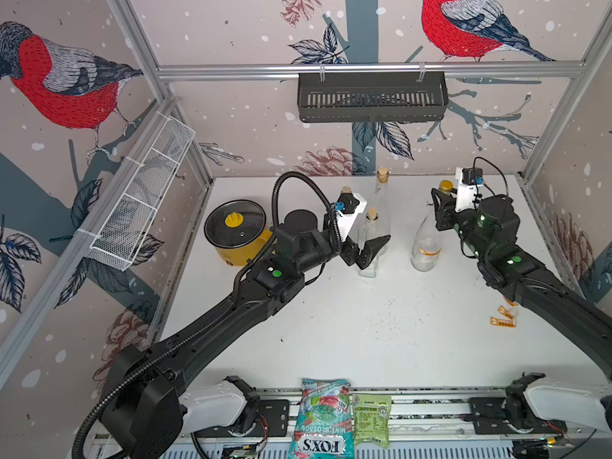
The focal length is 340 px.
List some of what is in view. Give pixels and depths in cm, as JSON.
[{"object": "square glass bottle with cork", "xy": [346, 196], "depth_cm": 60.8}, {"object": "black hanging wire shelf", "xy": [320, 100], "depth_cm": 94.9}, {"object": "yellow pot with glass lid", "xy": [237, 231], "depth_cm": 92.4}]
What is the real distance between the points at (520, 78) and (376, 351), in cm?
87.6
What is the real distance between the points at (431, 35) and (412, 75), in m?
0.112
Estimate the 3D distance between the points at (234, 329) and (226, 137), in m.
0.793
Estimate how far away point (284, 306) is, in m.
0.589
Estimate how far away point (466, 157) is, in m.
1.221
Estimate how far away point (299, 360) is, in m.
0.831
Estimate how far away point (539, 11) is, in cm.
85.3
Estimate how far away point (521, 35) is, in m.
0.902
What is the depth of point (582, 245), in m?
0.971
